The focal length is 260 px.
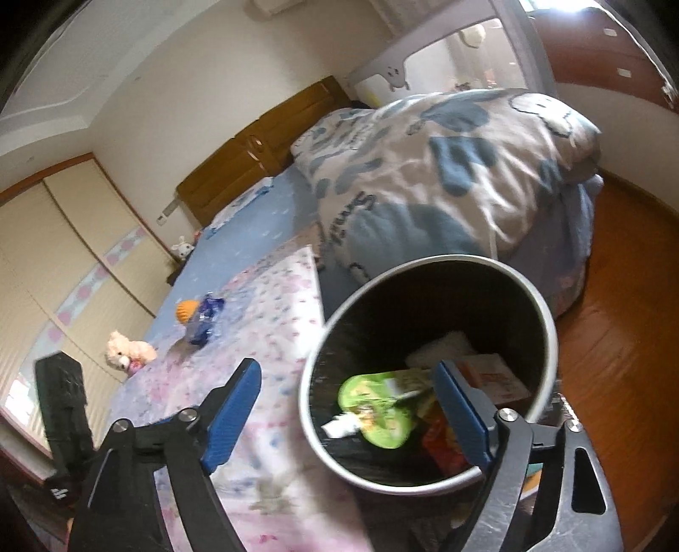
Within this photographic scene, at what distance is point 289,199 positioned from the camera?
121.5 cm

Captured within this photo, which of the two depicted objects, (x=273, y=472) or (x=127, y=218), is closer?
(x=273, y=472)

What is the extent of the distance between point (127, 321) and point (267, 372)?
2.08m

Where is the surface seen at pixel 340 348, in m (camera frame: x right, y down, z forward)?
(-0.005, 0.056, 0.254)

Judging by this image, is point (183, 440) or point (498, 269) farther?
point (498, 269)

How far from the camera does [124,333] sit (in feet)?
4.79

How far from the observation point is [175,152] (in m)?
1.82

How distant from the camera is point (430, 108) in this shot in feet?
1.71

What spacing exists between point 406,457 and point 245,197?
83.81 inches

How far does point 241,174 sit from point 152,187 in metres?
1.01

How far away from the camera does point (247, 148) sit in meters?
1.93

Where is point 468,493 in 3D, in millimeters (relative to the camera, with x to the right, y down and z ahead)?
(83, 135, 122)

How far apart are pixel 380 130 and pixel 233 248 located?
0.84 meters

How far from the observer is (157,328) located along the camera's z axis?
1036 millimetres

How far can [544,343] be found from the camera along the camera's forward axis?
0.408 feet

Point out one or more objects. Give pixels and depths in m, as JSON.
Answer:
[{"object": "red-orange packet", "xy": [446, 442], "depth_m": 0.203}, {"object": "plush toy", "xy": [127, 347], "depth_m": 0.611}, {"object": "green wrapper", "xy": [377, 407], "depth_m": 0.205}, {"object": "bin", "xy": [547, 322], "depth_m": 0.128}]

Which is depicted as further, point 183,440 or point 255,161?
point 255,161

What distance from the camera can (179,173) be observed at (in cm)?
194.3
